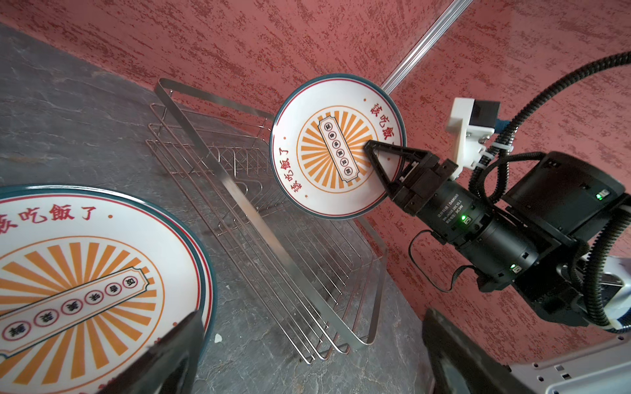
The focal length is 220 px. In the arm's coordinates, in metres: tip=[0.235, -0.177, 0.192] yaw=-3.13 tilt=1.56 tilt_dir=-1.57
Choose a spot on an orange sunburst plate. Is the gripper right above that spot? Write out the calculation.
Orange sunburst plate: pixel (324, 146)
Spot straight below the gripper: below the picture
Gap right in the picture ~ 0.012 m
Gap up in the picture ~ 0.240 m
Picture right, in the arm's axes = (cos(yaw), sin(yaw)) = (cos(-3.13), sin(-3.13)) = (-1.000, -0.012)
Picture up, in the arm's axes = (-sin(yaw), cos(yaw)) = (0.012, -1.000)
Move = gap right * picture right + gap up * picture up = 0.012 * (-1.000, -0.012) + 0.240 * (0.012, -1.000) = (-0.009, -0.240) m
Target = tip + move = (0.235, -0.177) + (-0.009, -0.240) = (0.226, -0.417) m
Distance to move = sqrt((-0.009)**2 + (-0.240)**2) = 0.240 m
Lined up (within 0.02 m)? 0.240 >= 0.02, so no
